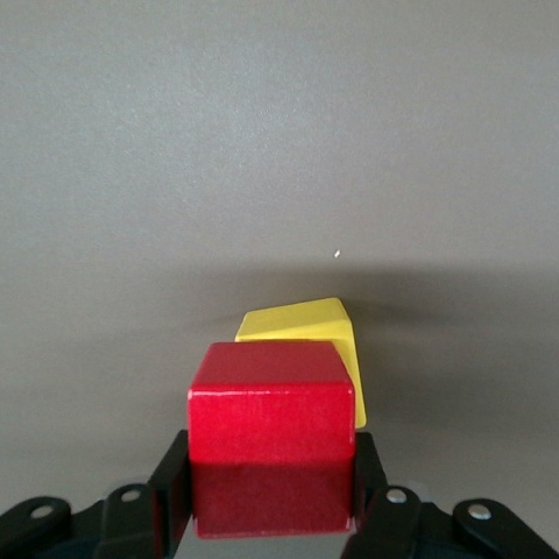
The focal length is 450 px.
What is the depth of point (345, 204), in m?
0.23
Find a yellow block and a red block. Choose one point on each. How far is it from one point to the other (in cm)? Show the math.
Yellow block: pixel (318, 331), depth: about 19.0 cm
Red block: pixel (271, 419), depth: about 13.4 cm
Offset across the image: about 2.6 cm
Depth offset = 19.0 - 13.4 = 5.6 cm
Total distance = sqrt(offset across the image^2 + depth offset^2) = sqrt(2.6^2 + 5.6^2) = 6.2 cm
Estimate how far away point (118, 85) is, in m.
0.22
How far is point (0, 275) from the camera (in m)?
0.23
